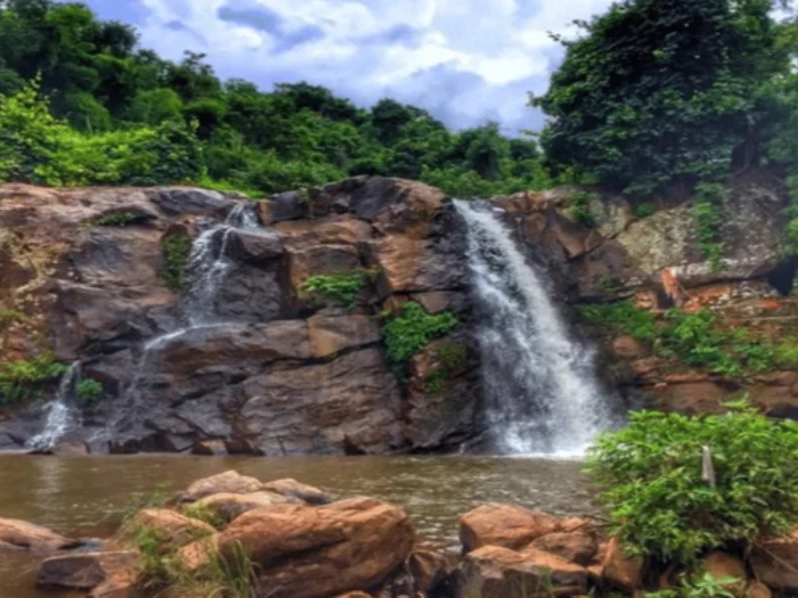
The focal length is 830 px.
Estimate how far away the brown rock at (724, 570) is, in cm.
507.8
